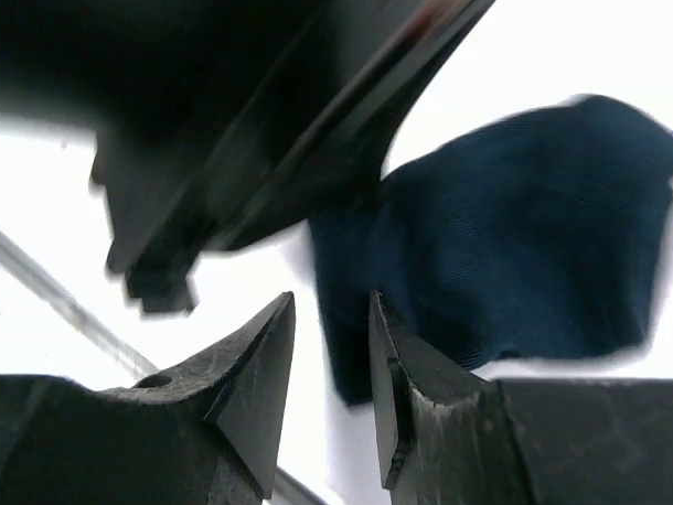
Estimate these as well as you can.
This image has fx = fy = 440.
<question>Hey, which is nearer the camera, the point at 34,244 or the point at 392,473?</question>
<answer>the point at 392,473</answer>
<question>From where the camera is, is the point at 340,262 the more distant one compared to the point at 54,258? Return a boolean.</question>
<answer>false</answer>
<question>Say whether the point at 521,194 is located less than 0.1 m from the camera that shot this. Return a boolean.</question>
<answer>false</answer>
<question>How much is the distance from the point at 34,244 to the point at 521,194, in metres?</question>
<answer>0.225 m</answer>
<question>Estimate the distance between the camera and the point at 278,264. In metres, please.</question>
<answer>0.183 m</answer>
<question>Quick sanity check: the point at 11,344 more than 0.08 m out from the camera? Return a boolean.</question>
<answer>true</answer>
